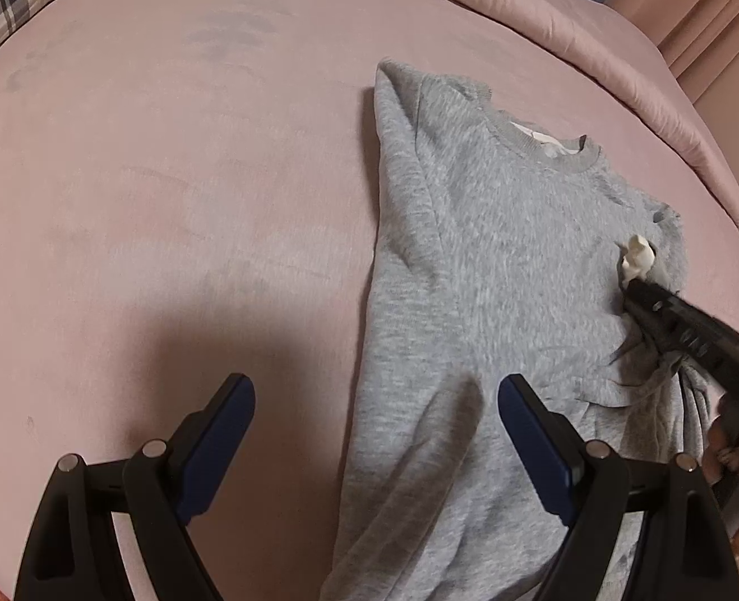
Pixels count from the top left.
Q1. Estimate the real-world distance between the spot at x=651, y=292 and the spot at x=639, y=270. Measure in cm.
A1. 3.0cm

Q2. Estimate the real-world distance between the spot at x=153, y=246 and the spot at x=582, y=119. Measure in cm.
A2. 45.1cm

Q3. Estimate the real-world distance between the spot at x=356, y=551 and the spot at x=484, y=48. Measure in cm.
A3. 46.9cm

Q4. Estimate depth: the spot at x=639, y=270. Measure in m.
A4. 0.201m

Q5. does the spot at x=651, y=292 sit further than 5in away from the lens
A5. yes

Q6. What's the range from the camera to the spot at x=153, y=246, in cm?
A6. 14.0cm

